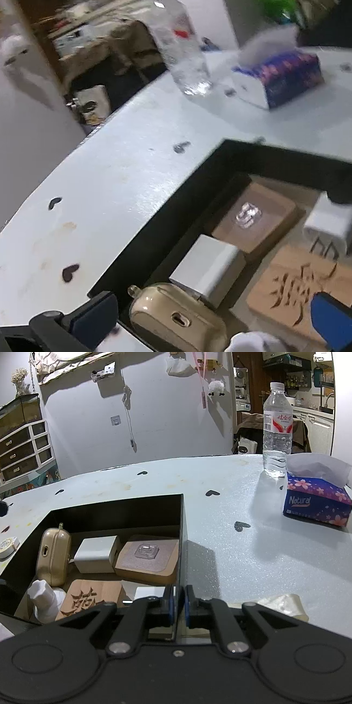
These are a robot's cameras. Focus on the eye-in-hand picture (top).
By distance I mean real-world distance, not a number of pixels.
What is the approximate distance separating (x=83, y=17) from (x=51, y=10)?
32.06 inches

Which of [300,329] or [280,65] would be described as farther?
[280,65]

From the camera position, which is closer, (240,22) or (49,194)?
(49,194)

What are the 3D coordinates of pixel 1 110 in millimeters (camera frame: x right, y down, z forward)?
(-611, -246, 985)

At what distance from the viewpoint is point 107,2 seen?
2.605 m

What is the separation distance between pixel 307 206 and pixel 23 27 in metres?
1.129

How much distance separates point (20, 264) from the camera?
1.345ft

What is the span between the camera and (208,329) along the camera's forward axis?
0.197 meters

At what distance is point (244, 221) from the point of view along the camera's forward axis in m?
0.288

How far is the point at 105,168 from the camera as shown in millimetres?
503

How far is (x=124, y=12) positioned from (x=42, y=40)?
127.1 cm

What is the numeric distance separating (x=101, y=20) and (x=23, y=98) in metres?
1.597

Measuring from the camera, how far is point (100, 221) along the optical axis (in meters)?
0.406

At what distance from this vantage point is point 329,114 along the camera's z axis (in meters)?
0.392

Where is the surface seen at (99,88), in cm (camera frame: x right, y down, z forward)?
(-28.5, -32.6, 112.8)

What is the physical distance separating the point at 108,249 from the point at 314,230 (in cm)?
23.0

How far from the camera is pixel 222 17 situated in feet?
5.508

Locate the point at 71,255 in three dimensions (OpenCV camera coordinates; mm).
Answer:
(-133, 96, 378)

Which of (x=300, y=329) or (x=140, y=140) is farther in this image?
(x=140, y=140)

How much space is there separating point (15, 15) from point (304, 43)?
141.1 centimetres

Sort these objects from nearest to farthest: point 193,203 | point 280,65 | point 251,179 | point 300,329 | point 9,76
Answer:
point 300,329, point 193,203, point 251,179, point 280,65, point 9,76

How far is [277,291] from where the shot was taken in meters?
0.217

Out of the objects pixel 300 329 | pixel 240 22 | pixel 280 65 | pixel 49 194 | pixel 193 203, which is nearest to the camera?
pixel 300 329
